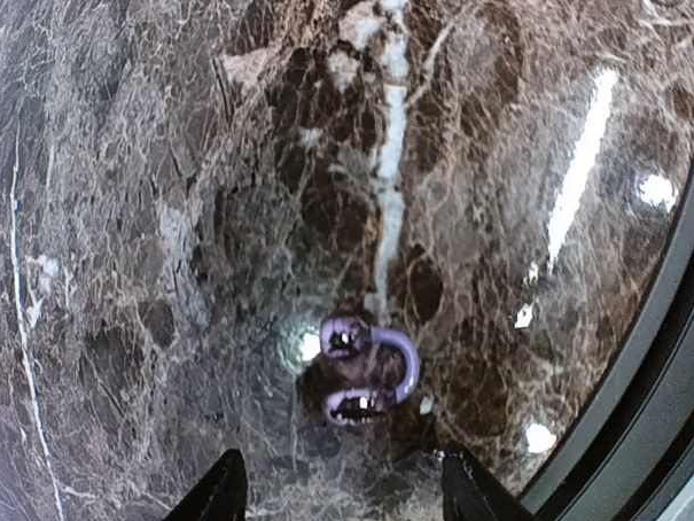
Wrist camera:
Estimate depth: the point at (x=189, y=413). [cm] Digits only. 12.2
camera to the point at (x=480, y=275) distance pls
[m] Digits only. 0.094
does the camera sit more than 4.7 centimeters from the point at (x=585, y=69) yes
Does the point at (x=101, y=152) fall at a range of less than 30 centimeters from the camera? yes
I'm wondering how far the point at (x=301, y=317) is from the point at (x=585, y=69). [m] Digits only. 0.101
